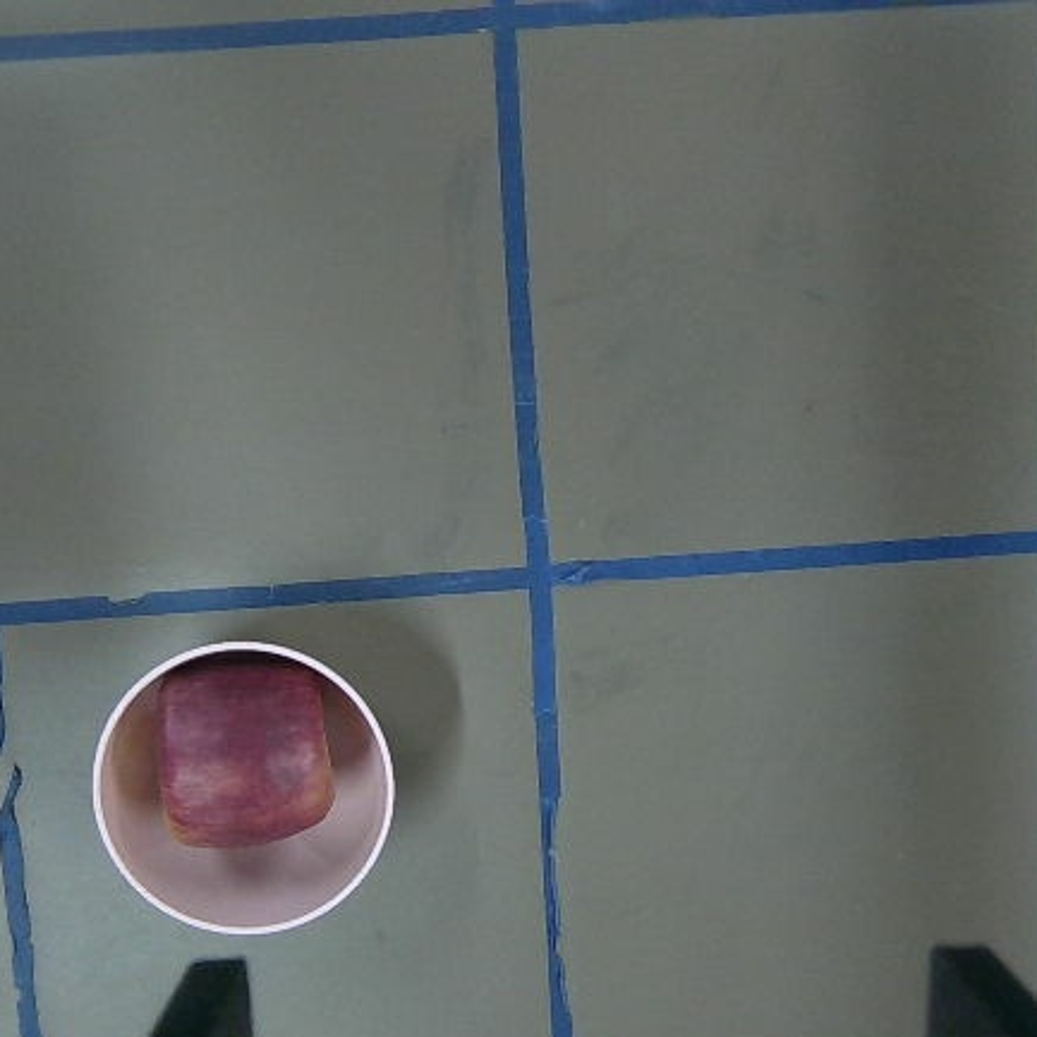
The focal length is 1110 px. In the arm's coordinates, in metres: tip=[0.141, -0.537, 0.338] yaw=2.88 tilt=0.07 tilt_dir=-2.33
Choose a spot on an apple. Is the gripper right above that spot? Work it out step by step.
Apple: pixel (243, 760)
Where the gripper would land: (508, 680)
Error right in the picture ≈ -0.105 m
Error up in the picture ≈ -0.020 m
Picture right, in the arm's axes = (cos(yaw), sin(yaw)) = (cos(2.88), sin(2.88)) = (-0.966, 0.259)
Picture up, in the arm's axes = (-sin(yaw), cos(yaw)) = (-0.259, -0.966)
Move = error right × picture right + error up × picture up = -0.105 × (-0.966, 0.259) + (-0.020) × (-0.259, -0.966) = (0.107, -0.008) m
Target = tip + move = (0.141, -0.537) + (0.107, -0.008) = (0.248, -0.545) m
Length of the move = √(0.107² + (-0.008)²) = 0.107 m
Lined up (within 0.02 m)? 0.107 ≥ 0.02, so no
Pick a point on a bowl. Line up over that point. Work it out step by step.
Bowl: pixel (348, 858)
Where the gripper would land: (508, 680)
Error right in the picture ≈ -0.070 m
Error up in the picture ≈ -0.071 m
Picture right, in the arm's axes = (cos(yaw), sin(yaw)) = (cos(2.88), sin(2.88)) = (-0.966, 0.259)
Picture up, in the arm's axes = (-sin(yaw), cos(yaw)) = (-0.259, -0.966)
Move = error right × picture right + error up × picture up = -0.070 × (-0.966, 0.259) + (-0.071) × (-0.259, -0.966) = (0.086, 0.050) m
Target = tip + move = (0.141, -0.537) + (0.086, 0.050) = (0.227, -0.487) m
Length of the move = √(0.086² + 0.050²) = 0.099 m
Lined up before moving (within 0.02 m)? 0.099 ≥ 0.02, so no
